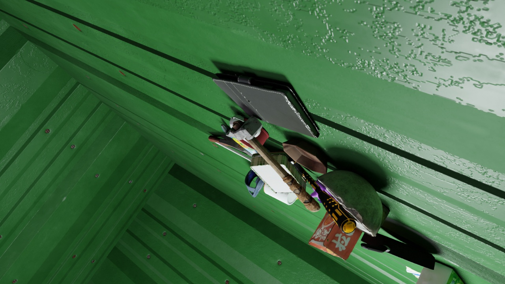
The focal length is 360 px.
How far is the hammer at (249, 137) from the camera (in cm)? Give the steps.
Opposite edges: (232, 126), (320, 206)
Physical span parallel to the image plane ≈ 30.1 cm
Span in pixels = √((320 - 232)² + (206 - 126)²) = 119 px
Depth = focal length · physical span / span in pixels = 360 · 30.1 / 119 = 91.1 cm
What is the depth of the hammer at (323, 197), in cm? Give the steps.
Opposite edges: (288, 159), (354, 231)
Physical span parallel to the image plane ≈ 24.3 cm
Span in pixels = √((354 - 288)² + (231 - 159)²) = 98 px
Depth = focal length · physical span / span in pixels = 360 · 24.3 / 98 = 89.3 cm
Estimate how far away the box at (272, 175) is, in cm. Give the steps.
Opposite edges: (255, 155), (291, 191)
Physical span parallel to the image plane ≈ 15.8 cm
Span in pixels = √((291 - 255)² + (191 - 155)²) = 51 px
Depth = focal length · physical span / span in pixels = 360 · 15.8 / 51 = 111.5 cm
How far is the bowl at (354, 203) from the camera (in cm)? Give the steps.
Opposite edges: (323, 174), (375, 235)
Physical span parallel to the image plane ≈ 18.4 cm
Span in pixels = √((375 - 323)² + (235 - 174)²) = 80 px
Depth = focal length · physical span / span in pixels = 360 · 18.4 / 80 = 82.8 cm
